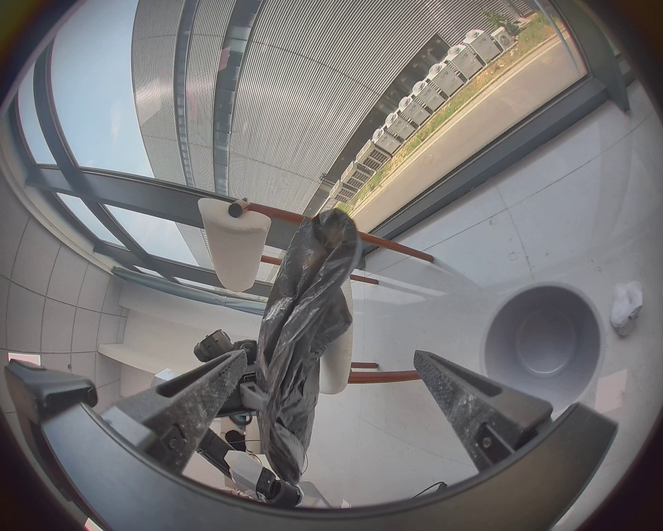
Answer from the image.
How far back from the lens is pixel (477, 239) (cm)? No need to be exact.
49cm
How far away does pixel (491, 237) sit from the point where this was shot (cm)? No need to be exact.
44cm
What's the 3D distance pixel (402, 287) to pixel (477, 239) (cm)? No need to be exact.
35cm
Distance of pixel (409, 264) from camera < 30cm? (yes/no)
no
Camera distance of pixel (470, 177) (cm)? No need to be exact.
48cm
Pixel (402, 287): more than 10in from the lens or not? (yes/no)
yes
